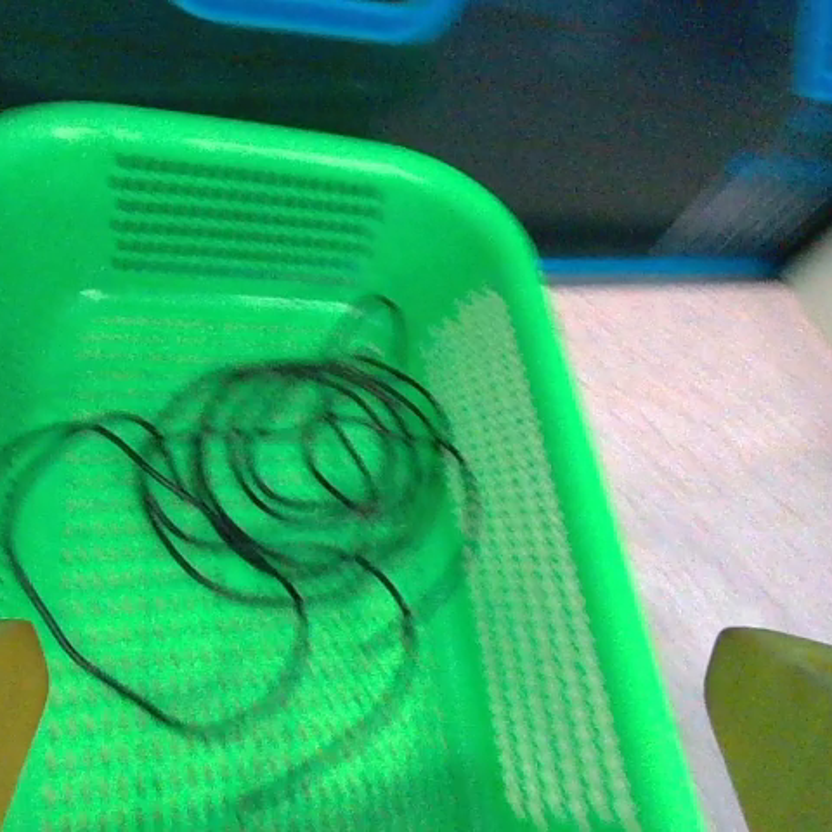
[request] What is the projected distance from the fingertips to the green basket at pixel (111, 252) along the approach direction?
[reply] 27.8cm
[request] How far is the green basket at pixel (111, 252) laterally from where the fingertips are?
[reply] left by 13.7cm
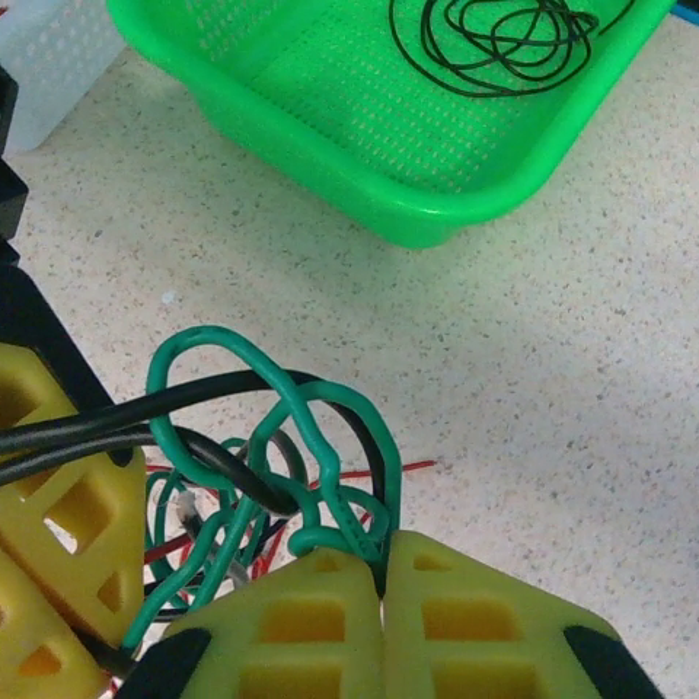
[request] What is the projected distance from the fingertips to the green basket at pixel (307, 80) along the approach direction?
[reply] 37.9cm
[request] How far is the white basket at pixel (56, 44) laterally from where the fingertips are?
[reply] left by 18.4cm
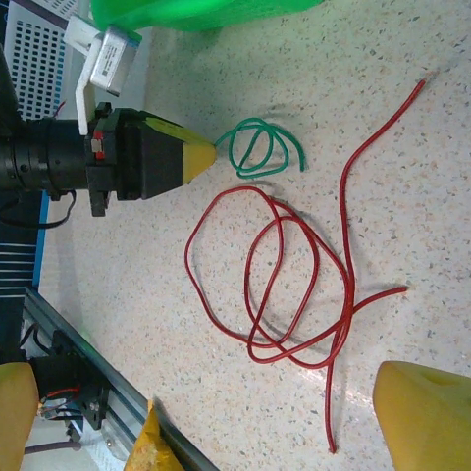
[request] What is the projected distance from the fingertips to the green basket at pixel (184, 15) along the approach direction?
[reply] 22.7cm
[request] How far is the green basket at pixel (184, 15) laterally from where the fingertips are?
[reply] left by 1.2cm
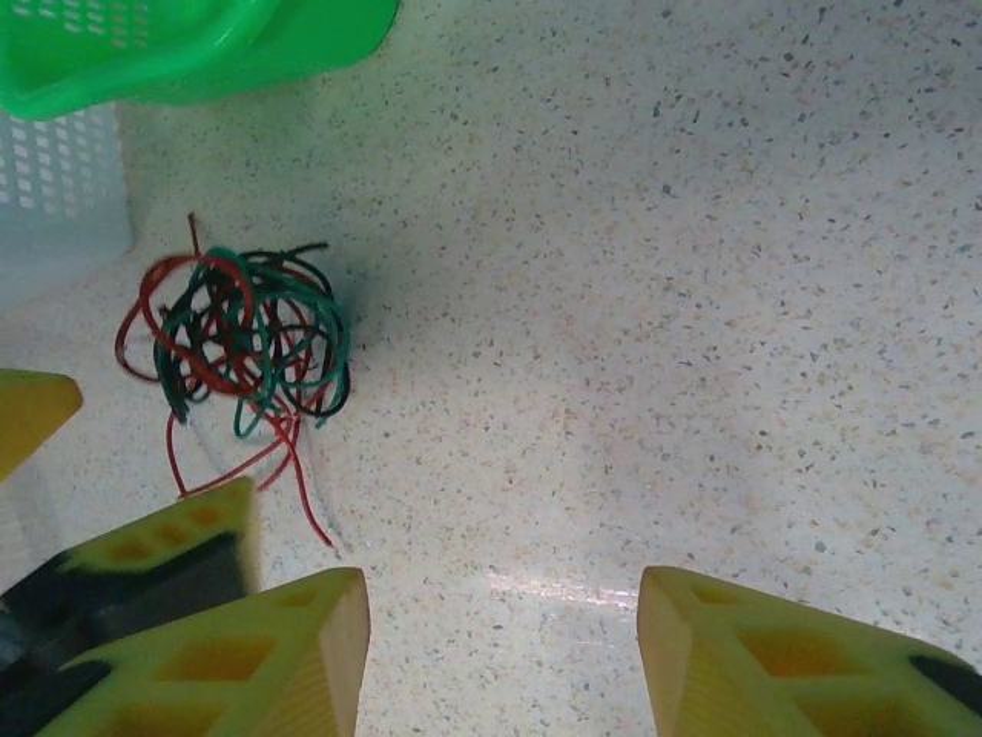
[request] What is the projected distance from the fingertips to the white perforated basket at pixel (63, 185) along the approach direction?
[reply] 32.9cm
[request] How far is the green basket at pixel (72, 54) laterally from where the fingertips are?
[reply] left by 25.1cm
